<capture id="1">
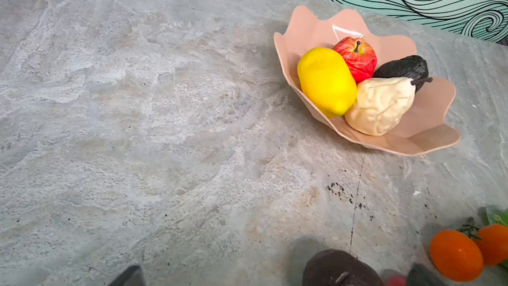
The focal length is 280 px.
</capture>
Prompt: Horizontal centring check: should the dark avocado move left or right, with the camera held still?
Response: Left.

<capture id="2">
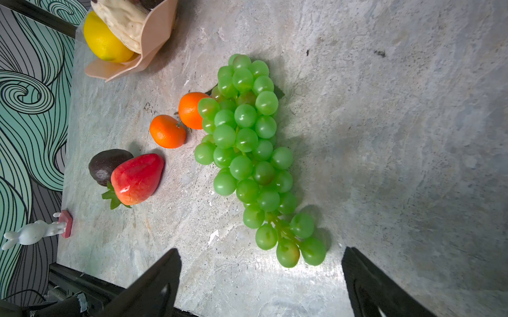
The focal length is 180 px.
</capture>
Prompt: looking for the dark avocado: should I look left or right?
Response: Left.

